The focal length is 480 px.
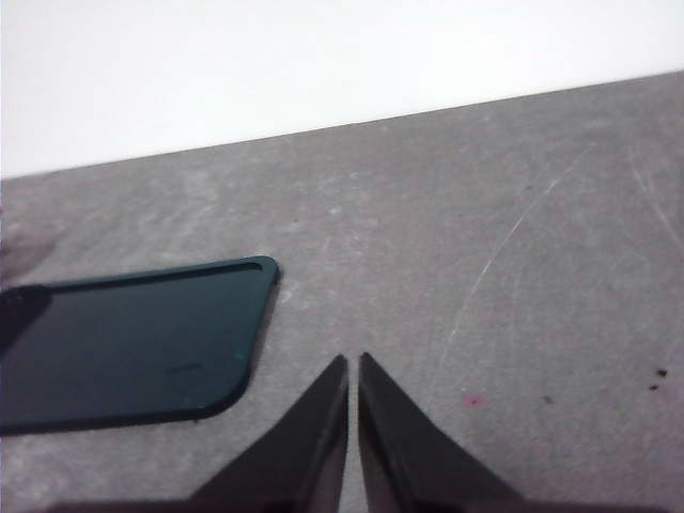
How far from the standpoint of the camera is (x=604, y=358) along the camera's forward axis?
10.28 inches

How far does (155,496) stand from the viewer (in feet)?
0.793

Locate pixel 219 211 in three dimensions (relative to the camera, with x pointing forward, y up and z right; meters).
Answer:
(0.518, 0.048, -0.141)

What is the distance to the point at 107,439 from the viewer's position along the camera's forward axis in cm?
27.8

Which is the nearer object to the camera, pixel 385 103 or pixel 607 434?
pixel 607 434

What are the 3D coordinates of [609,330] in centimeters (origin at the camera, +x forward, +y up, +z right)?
(27.7, -4.3, 14.8)

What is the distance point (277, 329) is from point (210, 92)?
1.534 ft

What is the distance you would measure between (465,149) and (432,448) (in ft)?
1.631

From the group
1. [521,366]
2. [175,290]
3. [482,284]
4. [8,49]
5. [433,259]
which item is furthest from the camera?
[8,49]

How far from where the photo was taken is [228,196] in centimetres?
54.9

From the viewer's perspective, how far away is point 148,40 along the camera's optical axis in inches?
25.47

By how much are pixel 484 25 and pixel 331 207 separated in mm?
336

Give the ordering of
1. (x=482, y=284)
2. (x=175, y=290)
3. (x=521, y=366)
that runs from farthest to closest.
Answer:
(x=175, y=290) → (x=482, y=284) → (x=521, y=366)

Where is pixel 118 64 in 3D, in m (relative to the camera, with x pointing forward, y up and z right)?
(0.665, 0.262, -0.319)

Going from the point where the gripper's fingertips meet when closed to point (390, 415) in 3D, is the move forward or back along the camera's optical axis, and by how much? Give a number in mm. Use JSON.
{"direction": "back", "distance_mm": 34}

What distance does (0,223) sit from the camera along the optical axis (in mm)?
605

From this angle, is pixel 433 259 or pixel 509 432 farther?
pixel 433 259

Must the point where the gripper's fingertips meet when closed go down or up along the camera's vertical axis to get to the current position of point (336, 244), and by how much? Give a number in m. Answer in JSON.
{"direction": "up", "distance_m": 0.039}

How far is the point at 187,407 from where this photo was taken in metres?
0.280

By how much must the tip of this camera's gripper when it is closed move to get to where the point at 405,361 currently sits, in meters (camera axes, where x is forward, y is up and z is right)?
(0.162, -0.034, 0.032)

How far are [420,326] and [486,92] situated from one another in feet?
1.501

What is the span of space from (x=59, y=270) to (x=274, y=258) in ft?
0.730

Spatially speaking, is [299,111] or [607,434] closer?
[607,434]

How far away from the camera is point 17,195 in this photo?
69.0cm

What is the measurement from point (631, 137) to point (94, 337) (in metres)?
0.519

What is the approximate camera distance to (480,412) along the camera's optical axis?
0.247 meters

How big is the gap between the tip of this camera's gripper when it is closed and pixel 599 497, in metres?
0.147
